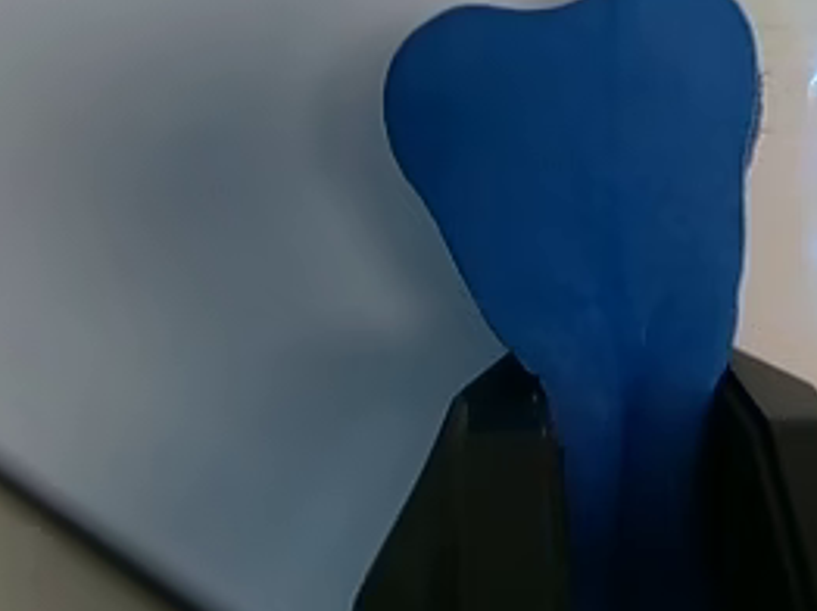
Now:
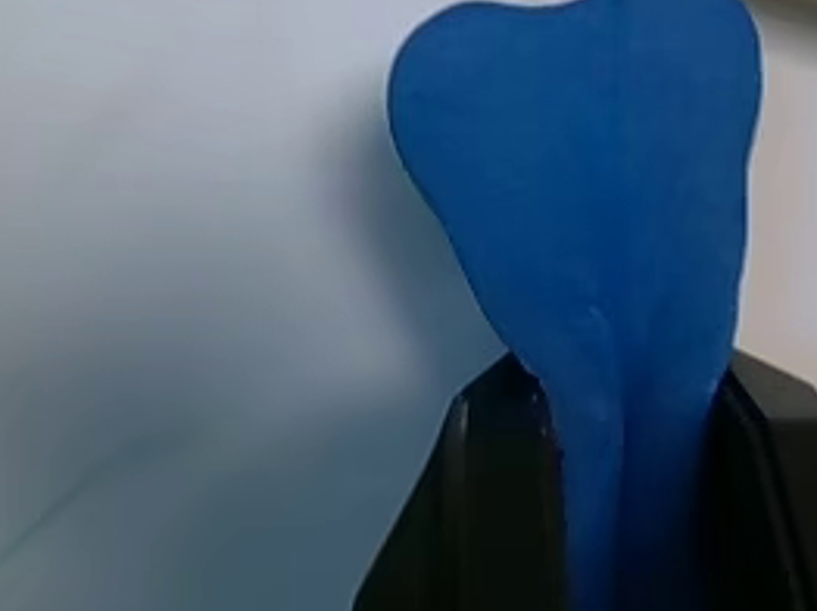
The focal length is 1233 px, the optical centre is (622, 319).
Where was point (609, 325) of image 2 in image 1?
moved
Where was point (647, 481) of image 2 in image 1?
moved
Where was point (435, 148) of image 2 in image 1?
moved
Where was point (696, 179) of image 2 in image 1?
moved
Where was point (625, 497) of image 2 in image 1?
moved
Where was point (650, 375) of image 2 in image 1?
moved
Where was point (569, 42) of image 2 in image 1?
moved
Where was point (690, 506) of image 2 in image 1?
moved
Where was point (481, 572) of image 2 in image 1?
on the gripper
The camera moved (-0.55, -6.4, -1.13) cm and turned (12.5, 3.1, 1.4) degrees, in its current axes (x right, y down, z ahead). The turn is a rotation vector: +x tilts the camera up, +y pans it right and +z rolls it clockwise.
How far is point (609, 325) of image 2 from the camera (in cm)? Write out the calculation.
Match in image 1: it moved, so can't triangulate
Depth ≈ 11.8 cm
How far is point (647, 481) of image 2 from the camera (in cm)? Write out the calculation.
Match in image 1: it moved, so can't triangulate
Depth ≈ 12.1 cm
